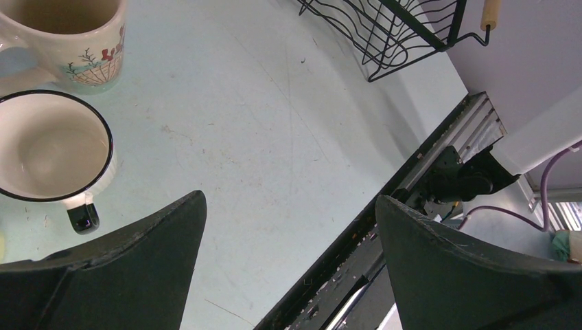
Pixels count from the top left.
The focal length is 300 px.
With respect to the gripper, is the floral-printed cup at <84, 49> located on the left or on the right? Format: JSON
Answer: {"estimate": "left"}
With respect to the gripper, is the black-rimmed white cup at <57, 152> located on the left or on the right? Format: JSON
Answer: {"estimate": "left"}
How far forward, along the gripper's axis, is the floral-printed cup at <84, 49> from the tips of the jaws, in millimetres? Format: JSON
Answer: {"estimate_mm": 135}
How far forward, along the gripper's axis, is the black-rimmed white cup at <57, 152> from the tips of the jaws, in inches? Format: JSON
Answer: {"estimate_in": 4.9}
